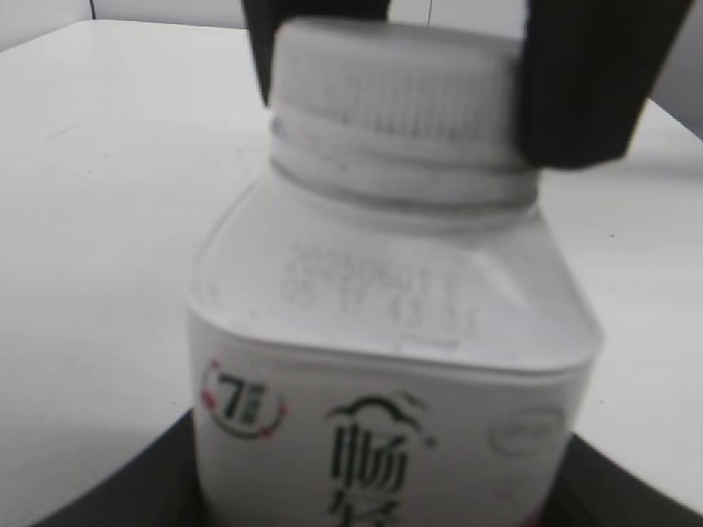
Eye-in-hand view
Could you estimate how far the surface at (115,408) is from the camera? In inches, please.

About 6.8 inches

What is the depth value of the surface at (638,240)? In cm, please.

About 27.8 centimeters

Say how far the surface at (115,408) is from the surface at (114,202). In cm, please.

About 14.1 centimeters

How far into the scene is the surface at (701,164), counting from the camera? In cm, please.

About 36.5 centimeters

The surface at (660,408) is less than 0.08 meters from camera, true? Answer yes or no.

No

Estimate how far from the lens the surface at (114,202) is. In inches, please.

About 11.1 inches

